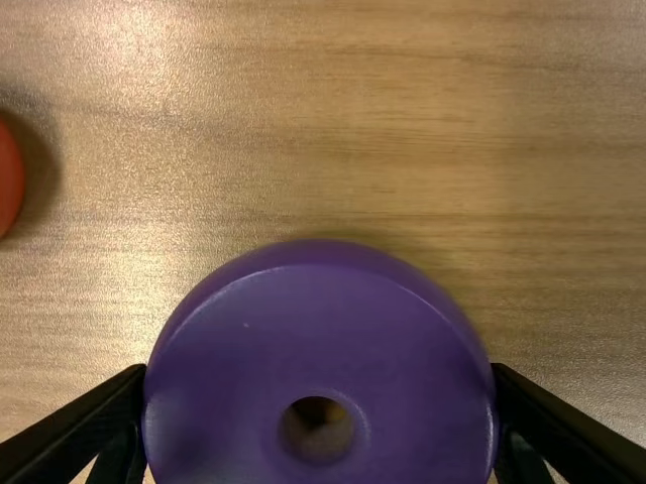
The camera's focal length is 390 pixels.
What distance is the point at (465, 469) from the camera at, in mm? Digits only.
78
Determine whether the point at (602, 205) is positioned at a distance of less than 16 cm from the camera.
Yes.
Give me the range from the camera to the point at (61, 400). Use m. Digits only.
0.105
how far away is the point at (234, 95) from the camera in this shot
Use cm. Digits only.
9.3
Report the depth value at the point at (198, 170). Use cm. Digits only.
9.6
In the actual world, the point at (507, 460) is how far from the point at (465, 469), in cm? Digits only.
2.0
